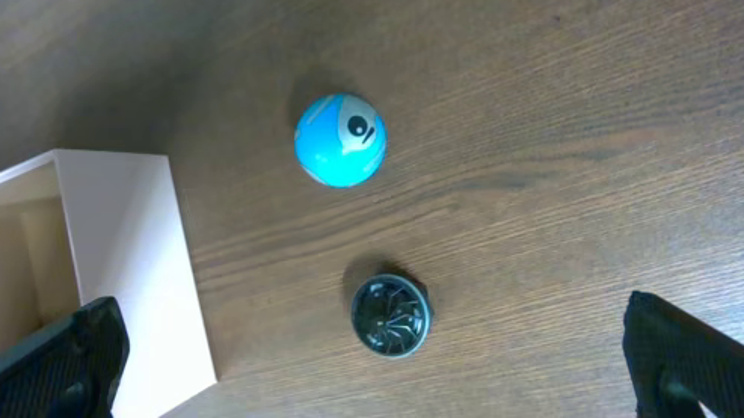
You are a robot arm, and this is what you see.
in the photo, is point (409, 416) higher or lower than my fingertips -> Lower.
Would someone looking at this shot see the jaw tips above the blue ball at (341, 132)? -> No.
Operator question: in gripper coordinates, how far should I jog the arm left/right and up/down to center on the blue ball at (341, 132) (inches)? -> 0.5 in to the left, 1.8 in down.
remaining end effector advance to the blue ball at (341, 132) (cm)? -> Approx. 20.1 cm.
